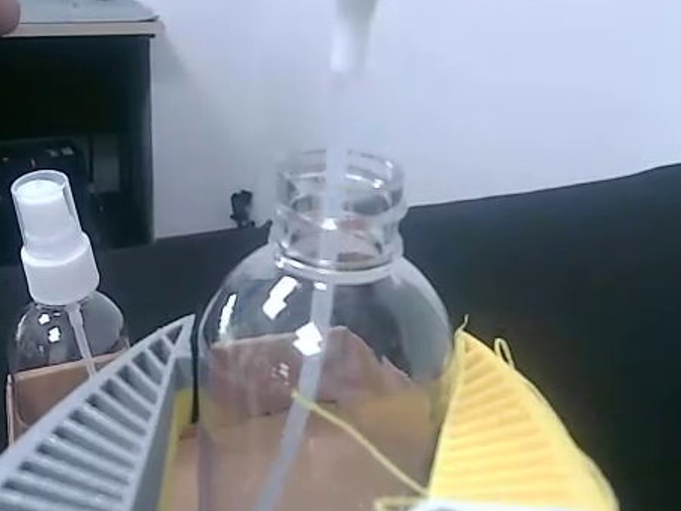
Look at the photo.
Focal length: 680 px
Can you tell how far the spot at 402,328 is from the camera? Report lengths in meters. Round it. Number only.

0.11

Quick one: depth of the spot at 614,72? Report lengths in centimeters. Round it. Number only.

82

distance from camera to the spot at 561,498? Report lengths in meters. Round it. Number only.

0.09

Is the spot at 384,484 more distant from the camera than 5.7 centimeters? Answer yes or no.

yes

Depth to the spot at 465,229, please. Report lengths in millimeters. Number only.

583

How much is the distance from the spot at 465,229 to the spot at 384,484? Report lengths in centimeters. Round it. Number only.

49

